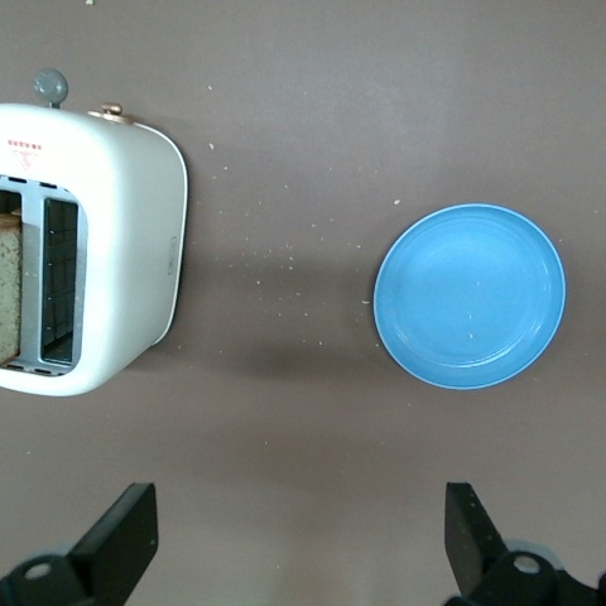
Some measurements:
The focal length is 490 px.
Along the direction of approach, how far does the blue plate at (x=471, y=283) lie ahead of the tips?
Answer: 36.2 centimeters.
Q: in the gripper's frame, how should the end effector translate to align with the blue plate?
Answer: Right by 15.6 centimeters / up by 5.7 centimeters.
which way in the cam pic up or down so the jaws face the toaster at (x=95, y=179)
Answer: Up.
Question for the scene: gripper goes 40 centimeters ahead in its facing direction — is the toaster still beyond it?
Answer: Nope.
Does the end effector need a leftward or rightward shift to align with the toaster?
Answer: Left.
